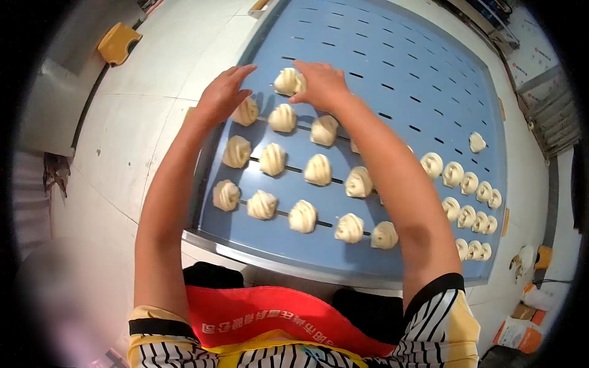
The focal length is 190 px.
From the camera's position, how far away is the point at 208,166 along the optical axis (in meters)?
0.39

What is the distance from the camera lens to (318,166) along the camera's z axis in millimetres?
350

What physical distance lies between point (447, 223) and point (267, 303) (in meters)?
0.35

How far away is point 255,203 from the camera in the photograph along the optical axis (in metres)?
0.35

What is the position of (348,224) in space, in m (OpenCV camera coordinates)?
(0.094, 0.074, 0.355)

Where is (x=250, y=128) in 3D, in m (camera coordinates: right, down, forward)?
(-0.113, -0.130, 0.405)

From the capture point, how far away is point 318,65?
11.65 inches

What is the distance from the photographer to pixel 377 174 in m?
0.24

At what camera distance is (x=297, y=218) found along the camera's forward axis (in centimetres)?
34.9

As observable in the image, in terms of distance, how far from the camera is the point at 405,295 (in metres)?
0.18

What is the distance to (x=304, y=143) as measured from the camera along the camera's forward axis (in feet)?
1.34

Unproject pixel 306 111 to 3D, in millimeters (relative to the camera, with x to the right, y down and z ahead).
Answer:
(15, -172, 411)

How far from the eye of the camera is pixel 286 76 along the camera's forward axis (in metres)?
0.37

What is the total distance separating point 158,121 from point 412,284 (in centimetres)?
99.6

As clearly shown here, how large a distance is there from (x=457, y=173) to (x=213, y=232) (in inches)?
24.38
